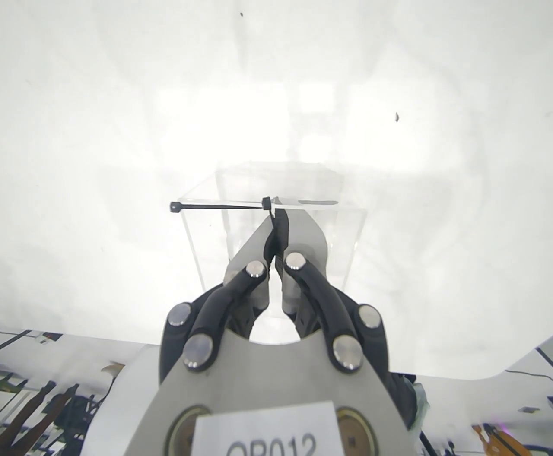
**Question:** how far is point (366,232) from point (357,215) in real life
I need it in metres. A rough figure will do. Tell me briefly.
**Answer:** That's roughly 0.02 metres.

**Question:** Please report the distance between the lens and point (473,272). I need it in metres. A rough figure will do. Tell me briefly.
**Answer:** It's 0.16 metres away.

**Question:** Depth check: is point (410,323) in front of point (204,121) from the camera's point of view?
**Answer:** no

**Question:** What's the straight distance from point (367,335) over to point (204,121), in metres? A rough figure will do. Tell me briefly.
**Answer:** My estimate is 0.14 metres.

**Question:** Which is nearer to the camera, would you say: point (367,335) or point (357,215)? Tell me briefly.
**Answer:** That would be point (367,335).

